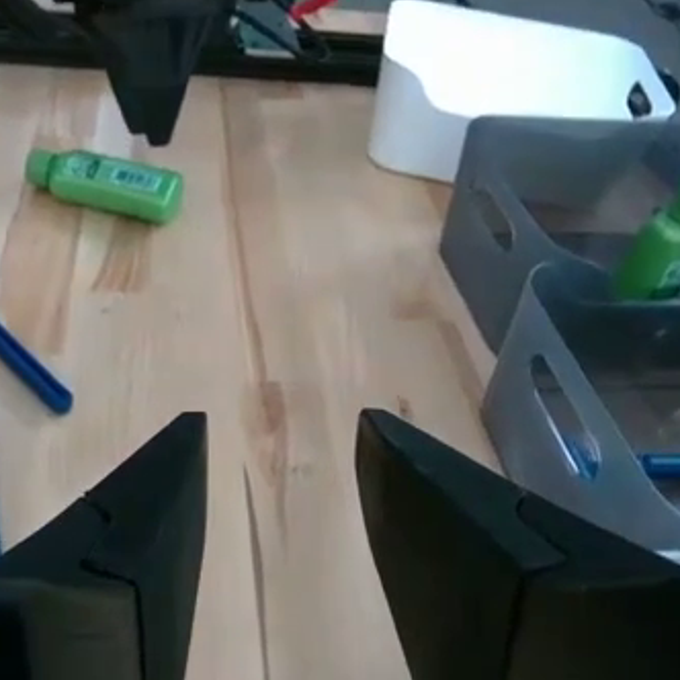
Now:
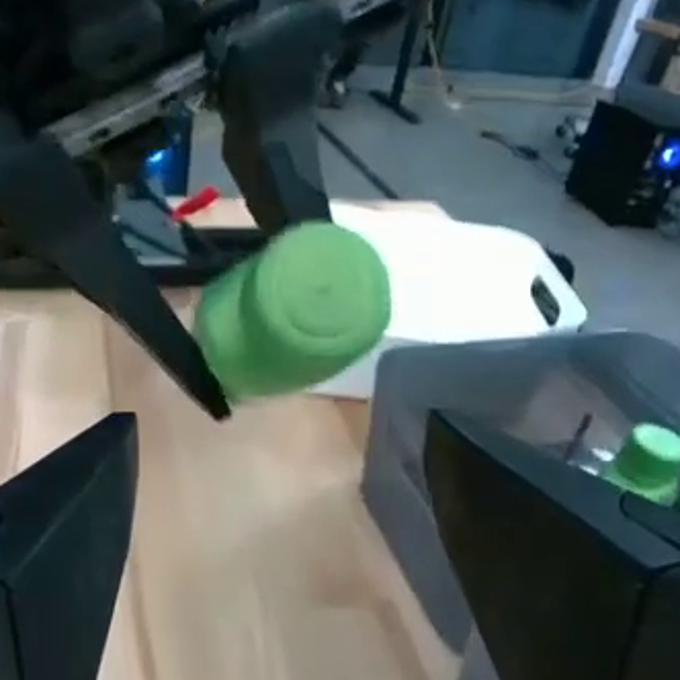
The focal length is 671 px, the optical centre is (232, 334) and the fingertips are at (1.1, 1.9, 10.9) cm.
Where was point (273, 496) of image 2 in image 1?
[364, 244]
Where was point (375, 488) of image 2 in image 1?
[452, 239]
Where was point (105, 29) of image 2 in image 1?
out of view
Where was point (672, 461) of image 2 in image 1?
out of view
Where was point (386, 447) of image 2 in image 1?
[467, 202]
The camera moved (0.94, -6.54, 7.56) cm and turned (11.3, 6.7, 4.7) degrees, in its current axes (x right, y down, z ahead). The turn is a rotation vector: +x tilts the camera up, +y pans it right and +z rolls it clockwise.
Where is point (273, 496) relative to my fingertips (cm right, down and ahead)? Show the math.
Same point in image 1: (364, 244)
Lens distortion: small
With the camera's turn undone = (364, 244) rotated by (-11.3, -6.7, -4.7) degrees = (281, 370)
Parallax in y = 370 - 496 = -126 px
Pixels from centre = 370 - 334 = 36 px
Depth = (focal length * move down - pixels from centre * move ahead) / parallax = (671 * (-6.54) - 36 * 7.56) / (-126) = (-4388.34 - 272.16) / (-126) = -4660.5 / (-126) = 37.0 cm
Right of the camera = (x - centre x) * depth / focal length = (273 - 232) * 37.0 / 671 = 2.3 cm
Down from the camera = (y - centre y) * depth / focal length = (496 - 334) * 37.0 / 671 = 8.9 cm
From the fingertips = (right, down, depth) - fingertips = (2.3, 8.9, 37.0) - (1.1, 1.9, 10.9) = (1.2, 7.0, 26.1) cm
Would the fingertips close on that exact spot? no
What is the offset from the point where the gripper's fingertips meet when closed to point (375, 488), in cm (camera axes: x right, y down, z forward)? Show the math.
Same point in image 1: (452, 239)
Lens distortion: small
With the camera's turn undone = (452, 239) rotated by (-11.3, -6.7, -4.7) degrees = (363, 359)
Parallax in y = 359 - 488 = -129 px
Pixels from centre = 359 - 334 = 25 px
Depth = (focal length * move down - pixels from centre * move ahead) / parallax = (671 * (-6.54) - 25 * 7.56) / (-129) = (-4388.34 - 189) / (-129) = -4577.34 / (-129) = 35.5 cm
Right of the camera = (x - centre x) * depth / focal length = (375 - 232) * 35.5 / 671 = 7.6 cm
Down from the camera = (y - centre y) * depth / focal length = (488 - 334) * 35.5 / 671 = 8.1 cm
From the fingertips = (right, down, depth) - fingertips = (7.6, 8.1, 35.5) - (1.1, 1.9, 10.9) = (6.5, 6.2, 24.6) cm
Would the fingertips close on that exact spot? no
